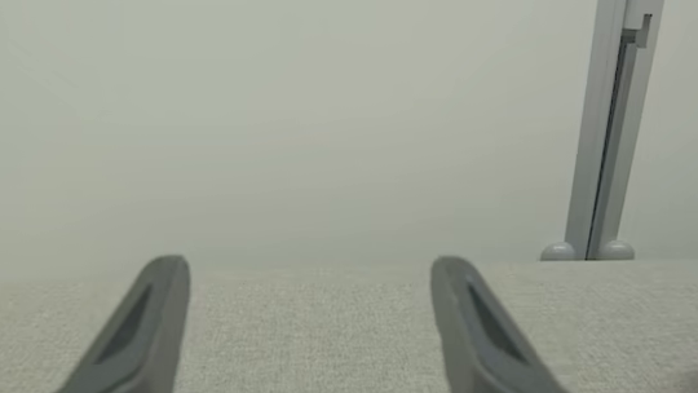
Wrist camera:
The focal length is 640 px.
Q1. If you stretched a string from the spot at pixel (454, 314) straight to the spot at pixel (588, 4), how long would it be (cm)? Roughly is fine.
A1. roughly 66 cm

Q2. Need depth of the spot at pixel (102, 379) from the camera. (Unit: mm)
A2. roughly 75 mm

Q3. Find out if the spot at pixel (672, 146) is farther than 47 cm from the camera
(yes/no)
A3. yes

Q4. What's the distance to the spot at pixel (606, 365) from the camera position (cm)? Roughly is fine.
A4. roughly 34 cm

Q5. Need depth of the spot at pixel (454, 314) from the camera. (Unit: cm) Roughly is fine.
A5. roughly 9 cm

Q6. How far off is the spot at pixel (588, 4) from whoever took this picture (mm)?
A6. roughly 673 mm

